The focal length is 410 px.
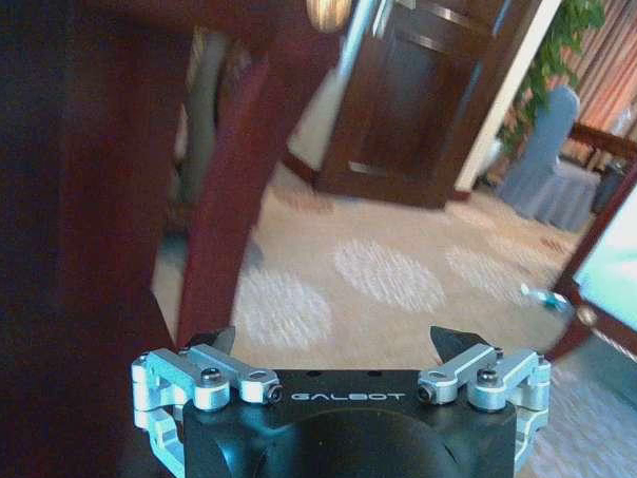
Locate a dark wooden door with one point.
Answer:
[428, 99]

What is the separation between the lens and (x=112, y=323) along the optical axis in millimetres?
805

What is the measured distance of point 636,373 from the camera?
4.791ft

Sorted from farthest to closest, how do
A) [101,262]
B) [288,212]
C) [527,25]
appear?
[527,25]
[288,212]
[101,262]

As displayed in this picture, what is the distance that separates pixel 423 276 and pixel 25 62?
1385 mm

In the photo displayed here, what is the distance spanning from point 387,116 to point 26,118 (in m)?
1.638

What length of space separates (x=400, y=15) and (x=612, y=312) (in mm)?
1421

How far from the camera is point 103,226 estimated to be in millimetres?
768

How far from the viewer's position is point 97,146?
0.698 metres

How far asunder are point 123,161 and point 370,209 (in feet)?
4.976

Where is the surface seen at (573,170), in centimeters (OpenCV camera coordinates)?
(177.7, -48.0, 287.7)

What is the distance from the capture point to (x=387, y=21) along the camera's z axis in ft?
5.828

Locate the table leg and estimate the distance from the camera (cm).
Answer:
(229, 193), 44.8 cm

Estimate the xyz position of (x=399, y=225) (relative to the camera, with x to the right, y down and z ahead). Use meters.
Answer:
(0.398, -0.068, 2.043)

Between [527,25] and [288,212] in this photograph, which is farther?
[527,25]

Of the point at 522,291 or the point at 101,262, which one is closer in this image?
the point at 101,262

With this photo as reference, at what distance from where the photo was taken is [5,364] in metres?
0.659

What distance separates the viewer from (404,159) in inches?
85.41

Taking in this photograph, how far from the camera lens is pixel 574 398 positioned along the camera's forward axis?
1202 millimetres
